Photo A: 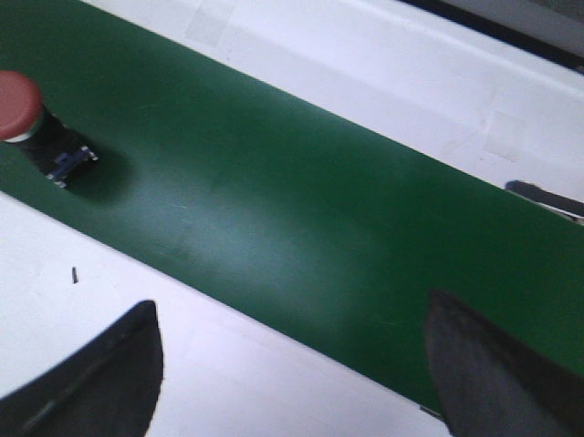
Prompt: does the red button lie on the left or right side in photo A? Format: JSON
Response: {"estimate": "left"}

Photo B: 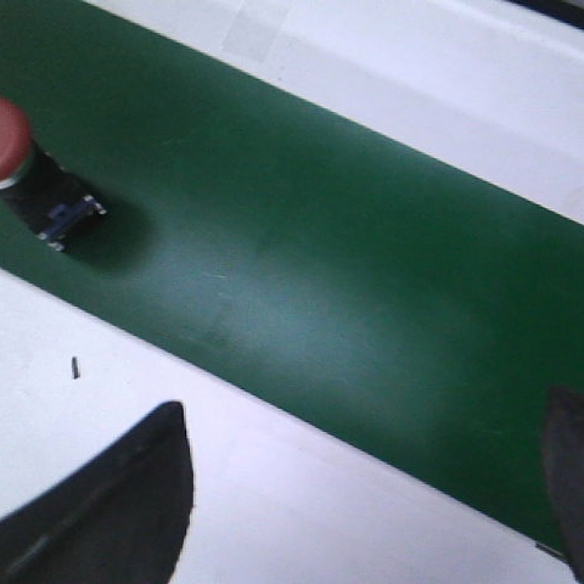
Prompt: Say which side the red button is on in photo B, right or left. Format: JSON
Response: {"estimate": "left"}

